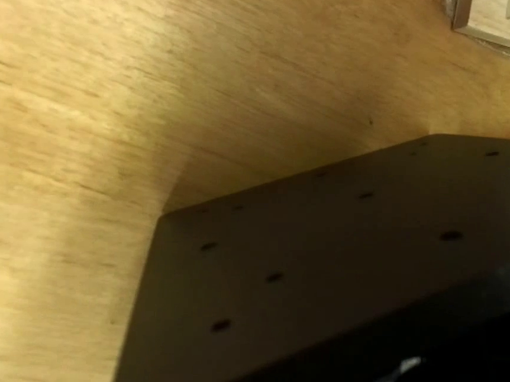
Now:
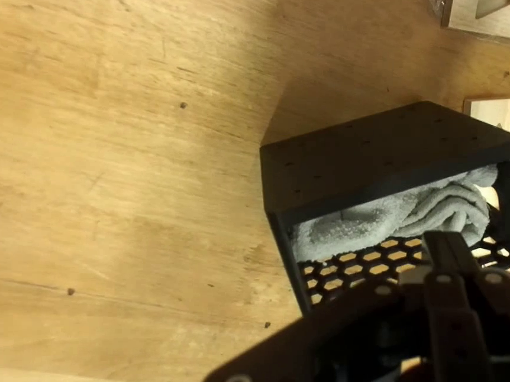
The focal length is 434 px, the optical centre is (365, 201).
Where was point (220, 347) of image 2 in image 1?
out of view
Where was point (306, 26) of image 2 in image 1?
[237, 3]
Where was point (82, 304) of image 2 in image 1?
out of view
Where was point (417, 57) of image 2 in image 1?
[417, 74]
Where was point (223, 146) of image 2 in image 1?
[68, 210]
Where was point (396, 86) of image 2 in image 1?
[383, 117]
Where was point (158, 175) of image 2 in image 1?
out of view
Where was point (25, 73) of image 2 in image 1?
out of view
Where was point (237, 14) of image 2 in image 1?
out of view
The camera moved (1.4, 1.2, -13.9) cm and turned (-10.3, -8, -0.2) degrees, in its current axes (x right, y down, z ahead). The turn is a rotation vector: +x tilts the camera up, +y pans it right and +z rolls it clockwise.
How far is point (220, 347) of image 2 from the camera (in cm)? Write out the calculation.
Same point in image 1: out of view, so can't triangulate
Depth by eye: about 38.0 cm
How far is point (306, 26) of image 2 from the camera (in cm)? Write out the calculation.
Same point in image 1: (237, 3)
Lens distortion: small
Without the rotation = (237, 3) rotated by (10.3, 8, 0.2) degrees = (292, -93)
Parallax in y = -93 - 26 = -119 px
Pixels from centre = -93 - 201 = -294 px
Depth = (focal length * move down - pixels from centre * move ahead) / parallax = (434 * 1.2 - (-294) * (-13.9)) / (-119) = (520.8 - 4086.6) / (-119) = -3565.8 / (-119) = 30.0 cm
